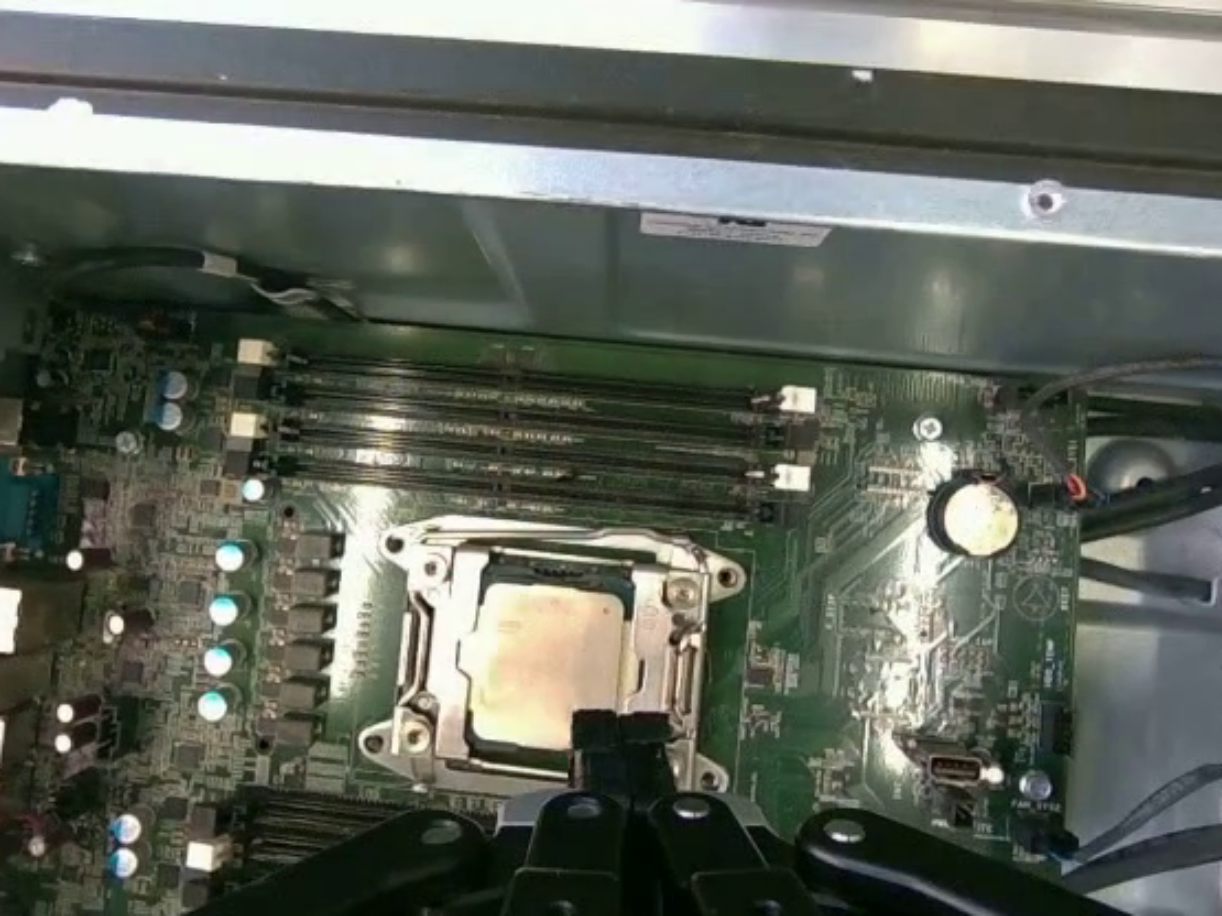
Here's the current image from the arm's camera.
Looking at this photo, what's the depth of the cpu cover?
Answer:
240 mm
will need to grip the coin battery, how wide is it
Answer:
24 mm
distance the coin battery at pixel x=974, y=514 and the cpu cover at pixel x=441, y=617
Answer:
148 mm
